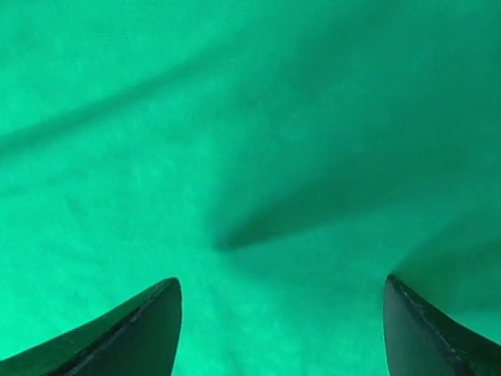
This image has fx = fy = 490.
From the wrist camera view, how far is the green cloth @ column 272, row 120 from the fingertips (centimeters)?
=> approx 5.1 centimeters
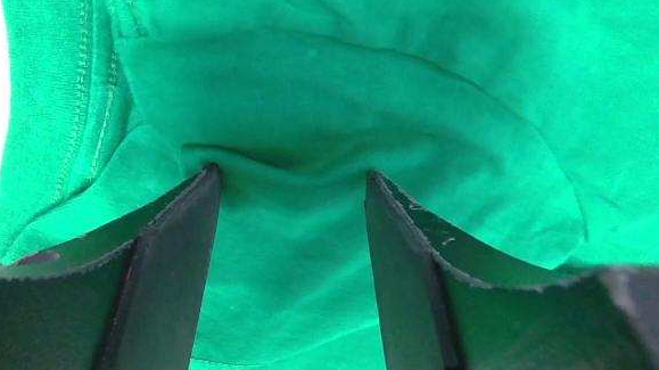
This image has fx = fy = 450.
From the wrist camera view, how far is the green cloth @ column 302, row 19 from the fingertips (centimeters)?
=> approx 5.3 centimeters
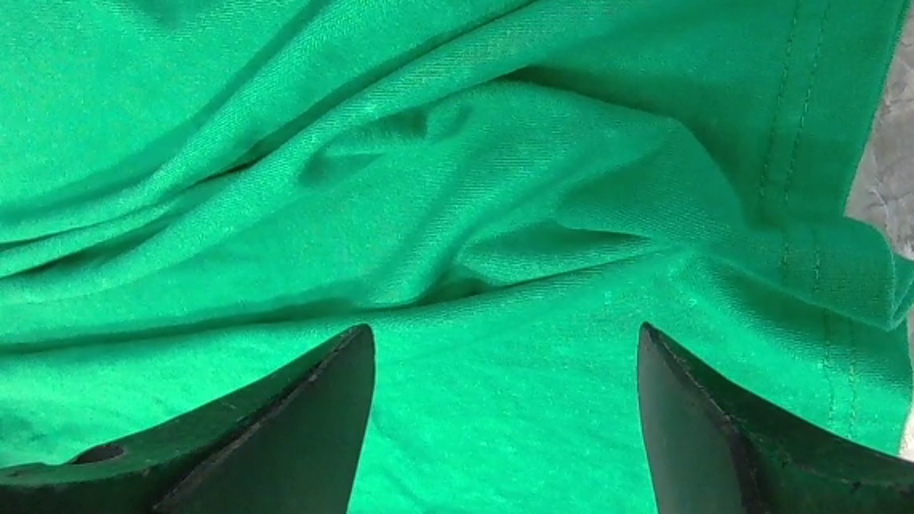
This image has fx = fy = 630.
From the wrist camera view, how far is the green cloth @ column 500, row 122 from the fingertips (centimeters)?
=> approx 5.6 centimeters
